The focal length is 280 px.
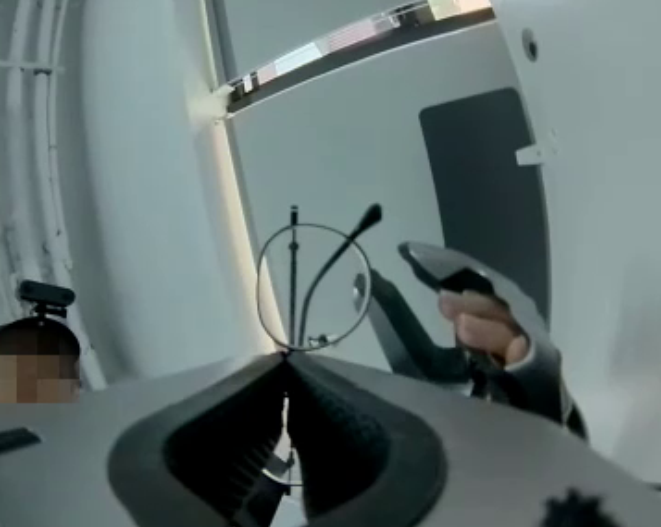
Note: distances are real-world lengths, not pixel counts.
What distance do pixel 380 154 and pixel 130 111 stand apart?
3.628 feet

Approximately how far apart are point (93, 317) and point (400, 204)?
72.71 inches

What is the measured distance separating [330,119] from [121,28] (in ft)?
3.954

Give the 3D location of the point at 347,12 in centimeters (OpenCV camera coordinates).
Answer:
(8.3, -82.0, 70.6)

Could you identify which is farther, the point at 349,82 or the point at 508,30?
the point at 349,82

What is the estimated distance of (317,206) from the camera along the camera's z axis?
3.070 feet

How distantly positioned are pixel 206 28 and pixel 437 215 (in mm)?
1197

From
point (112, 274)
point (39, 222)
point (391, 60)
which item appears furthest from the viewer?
point (112, 274)

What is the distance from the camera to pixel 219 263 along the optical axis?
38.22 inches

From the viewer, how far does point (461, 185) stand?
601mm

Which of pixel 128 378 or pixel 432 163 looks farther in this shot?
pixel 128 378

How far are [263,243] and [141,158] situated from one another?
0.669m

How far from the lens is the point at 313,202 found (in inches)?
36.85

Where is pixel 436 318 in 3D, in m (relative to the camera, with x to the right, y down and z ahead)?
(0.342, 0.184, 0.910)

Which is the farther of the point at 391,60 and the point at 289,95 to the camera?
the point at 289,95

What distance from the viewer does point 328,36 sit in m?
0.755

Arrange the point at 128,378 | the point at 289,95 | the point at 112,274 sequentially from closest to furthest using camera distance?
the point at 289,95 → the point at 112,274 → the point at 128,378

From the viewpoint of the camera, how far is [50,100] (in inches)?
35.08

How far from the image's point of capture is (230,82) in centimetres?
91.2

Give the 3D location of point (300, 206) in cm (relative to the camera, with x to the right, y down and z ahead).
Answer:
(-10.1, -19.9, 95.7)

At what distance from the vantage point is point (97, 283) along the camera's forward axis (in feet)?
4.525

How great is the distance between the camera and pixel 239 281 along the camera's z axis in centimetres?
105.8

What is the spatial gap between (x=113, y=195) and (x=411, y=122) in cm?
140.0
